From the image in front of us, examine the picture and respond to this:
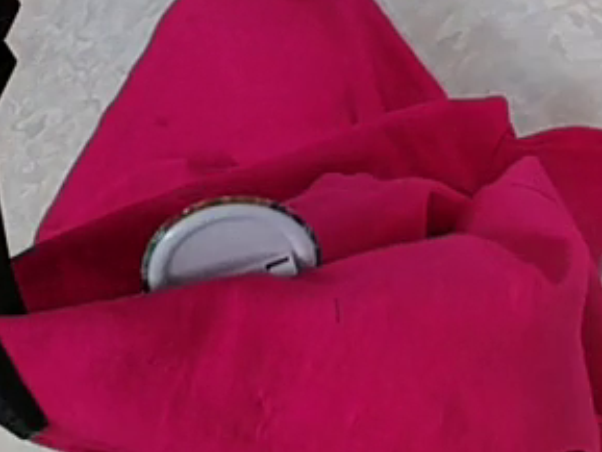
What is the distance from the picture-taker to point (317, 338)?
0.152 metres

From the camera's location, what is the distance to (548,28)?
331 millimetres

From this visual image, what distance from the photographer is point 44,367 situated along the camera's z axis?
15.0 centimetres

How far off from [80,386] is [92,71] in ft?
1.114

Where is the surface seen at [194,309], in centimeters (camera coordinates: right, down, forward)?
(-2.3, 1.8, 15.4)

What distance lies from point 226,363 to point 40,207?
0.315 metres

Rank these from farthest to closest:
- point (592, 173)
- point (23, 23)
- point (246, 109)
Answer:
point (23, 23) > point (246, 109) > point (592, 173)

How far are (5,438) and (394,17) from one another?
330 mm

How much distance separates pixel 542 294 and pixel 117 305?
3.75 inches

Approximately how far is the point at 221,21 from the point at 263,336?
0.966ft

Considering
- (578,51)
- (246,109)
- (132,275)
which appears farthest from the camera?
(246,109)

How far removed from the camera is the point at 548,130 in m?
0.316

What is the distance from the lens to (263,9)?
0.397 metres

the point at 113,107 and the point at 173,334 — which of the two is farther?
the point at 113,107

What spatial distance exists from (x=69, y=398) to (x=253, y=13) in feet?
0.975

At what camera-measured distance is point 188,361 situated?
0.150 m

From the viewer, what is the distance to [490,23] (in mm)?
345

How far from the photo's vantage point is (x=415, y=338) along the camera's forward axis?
0.152 m

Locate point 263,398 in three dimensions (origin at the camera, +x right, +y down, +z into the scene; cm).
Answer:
(-0.8, 3.7, 15.1)

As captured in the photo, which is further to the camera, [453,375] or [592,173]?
[592,173]

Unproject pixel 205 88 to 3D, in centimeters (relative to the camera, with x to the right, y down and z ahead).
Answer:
(-5.5, -7.8, 39.9)

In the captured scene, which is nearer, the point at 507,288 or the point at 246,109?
the point at 507,288

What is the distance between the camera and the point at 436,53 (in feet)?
1.153
